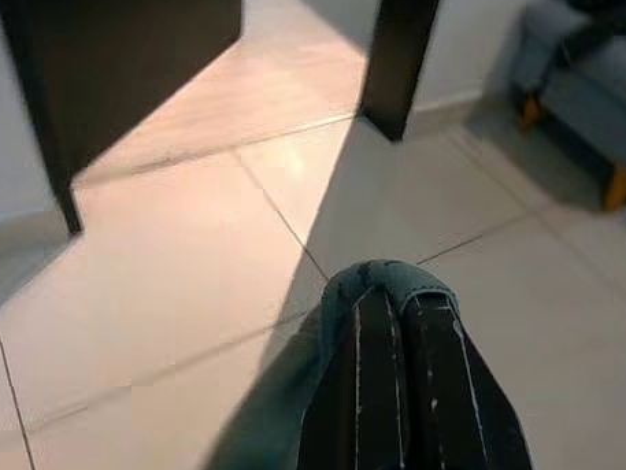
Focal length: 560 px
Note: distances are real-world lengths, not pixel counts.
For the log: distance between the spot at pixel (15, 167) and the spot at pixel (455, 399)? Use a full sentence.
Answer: From the spot at pixel (15, 167) to the spot at pixel (455, 399) it is 93.3 centimetres.
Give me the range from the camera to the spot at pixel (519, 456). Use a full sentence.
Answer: The scene depth at the spot at pixel (519, 456) is 6.8 centimetres.
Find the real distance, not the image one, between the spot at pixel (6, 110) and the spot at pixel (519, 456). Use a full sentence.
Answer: Going straight from the spot at pixel (6, 110) to the spot at pixel (519, 456) covers 89.7 centimetres.
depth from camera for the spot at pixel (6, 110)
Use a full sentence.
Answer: The z-distance from the camera to the spot at pixel (6, 110) is 81.1 centimetres.
